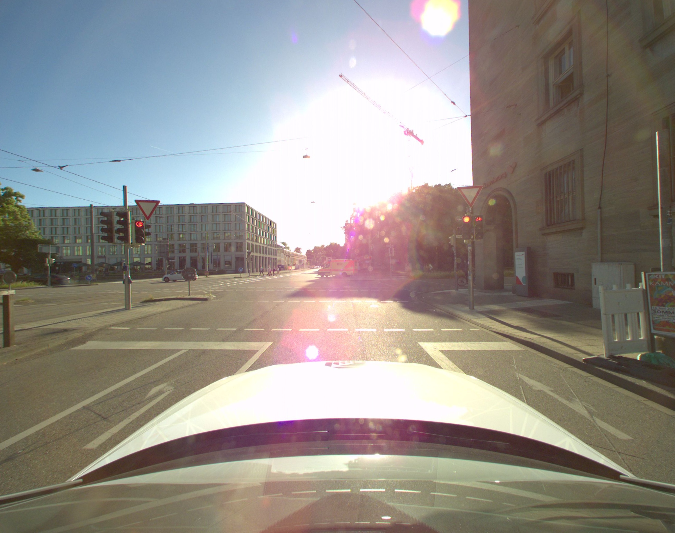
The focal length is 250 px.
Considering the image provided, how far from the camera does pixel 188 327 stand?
653cm

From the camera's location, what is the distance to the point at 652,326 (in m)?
3.59

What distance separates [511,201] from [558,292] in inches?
175

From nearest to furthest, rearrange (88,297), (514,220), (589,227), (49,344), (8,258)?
1. (49,344)
2. (589,227)
3. (514,220)
4. (88,297)
5. (8,258)

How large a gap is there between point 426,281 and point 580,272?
1413 centimetres

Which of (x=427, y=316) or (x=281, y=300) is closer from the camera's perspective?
(x=427, y=316)

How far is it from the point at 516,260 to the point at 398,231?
32.3 metres

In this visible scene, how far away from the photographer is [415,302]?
11076mm

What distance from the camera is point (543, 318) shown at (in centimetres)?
651

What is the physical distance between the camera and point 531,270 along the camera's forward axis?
997 centimetres

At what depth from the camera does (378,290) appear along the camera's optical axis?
15850 millimetres

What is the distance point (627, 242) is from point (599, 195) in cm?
162

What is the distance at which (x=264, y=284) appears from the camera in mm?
21381

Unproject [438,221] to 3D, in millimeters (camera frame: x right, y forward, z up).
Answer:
(17827, 46546, 7865)

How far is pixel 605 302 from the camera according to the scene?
3.67 meters

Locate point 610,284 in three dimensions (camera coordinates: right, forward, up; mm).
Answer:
(3918, 3686, -284)

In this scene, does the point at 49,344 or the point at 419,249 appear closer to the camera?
the point at 49,344

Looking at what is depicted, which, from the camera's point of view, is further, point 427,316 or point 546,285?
point 546,285

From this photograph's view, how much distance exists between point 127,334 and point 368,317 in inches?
240

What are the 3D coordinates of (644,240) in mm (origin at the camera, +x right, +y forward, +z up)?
(7492, 6270, 597)

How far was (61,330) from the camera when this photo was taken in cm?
621

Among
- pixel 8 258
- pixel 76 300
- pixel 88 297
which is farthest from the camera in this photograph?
pixel 8 258

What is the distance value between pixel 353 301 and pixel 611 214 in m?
8.77
